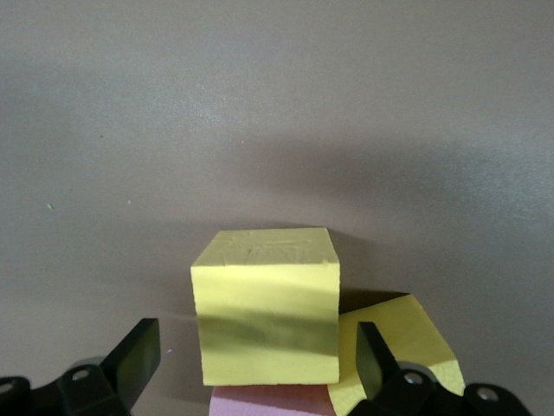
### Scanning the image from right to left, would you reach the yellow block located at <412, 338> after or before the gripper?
Before.

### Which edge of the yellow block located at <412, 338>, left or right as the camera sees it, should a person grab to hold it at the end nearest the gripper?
Left.

